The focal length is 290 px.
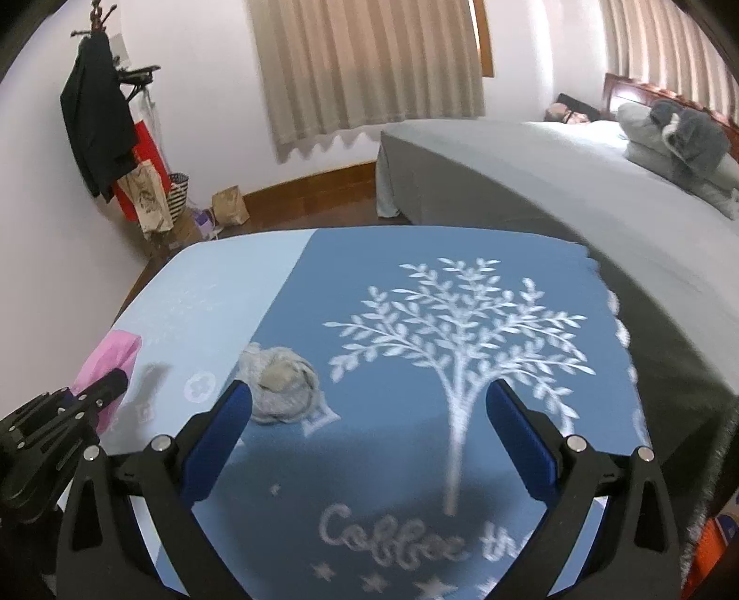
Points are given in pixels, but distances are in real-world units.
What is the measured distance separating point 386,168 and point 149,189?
3.952ft

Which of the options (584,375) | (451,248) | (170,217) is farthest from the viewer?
(170,217)

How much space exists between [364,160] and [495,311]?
1.96m

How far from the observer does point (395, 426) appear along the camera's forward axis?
0.526 ft

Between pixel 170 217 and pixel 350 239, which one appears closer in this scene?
pixel 350 239

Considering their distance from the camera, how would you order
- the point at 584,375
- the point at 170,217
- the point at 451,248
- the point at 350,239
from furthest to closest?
1. the point at 170,217
2. the point at 350,239
3. the point at 451,248
4. the point at 584,375

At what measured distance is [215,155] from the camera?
62.17 inches

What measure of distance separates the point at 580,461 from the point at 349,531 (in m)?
0.12

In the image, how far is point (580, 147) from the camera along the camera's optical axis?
87.2 cm

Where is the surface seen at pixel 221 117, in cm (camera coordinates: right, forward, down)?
(-96.5, 142.7, -120.0)

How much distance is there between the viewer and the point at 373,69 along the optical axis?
1420 mm

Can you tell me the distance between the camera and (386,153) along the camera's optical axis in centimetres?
138.4

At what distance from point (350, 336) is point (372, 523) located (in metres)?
0.14

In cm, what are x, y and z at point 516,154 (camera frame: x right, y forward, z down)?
(45.2, 72.7, -45.4)

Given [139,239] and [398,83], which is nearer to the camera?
[139,239]

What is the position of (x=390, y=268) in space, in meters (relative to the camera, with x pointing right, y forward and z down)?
(0.021, 0.276, -0.030)

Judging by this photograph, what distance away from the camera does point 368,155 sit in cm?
187.5

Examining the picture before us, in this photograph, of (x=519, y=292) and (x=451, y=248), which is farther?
(x=451, y=248)

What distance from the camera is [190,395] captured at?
193 mm

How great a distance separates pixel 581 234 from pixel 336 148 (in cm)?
176.7

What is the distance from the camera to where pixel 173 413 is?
18.1 cm

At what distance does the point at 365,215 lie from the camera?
64.35 inches

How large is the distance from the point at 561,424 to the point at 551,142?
4.033ft
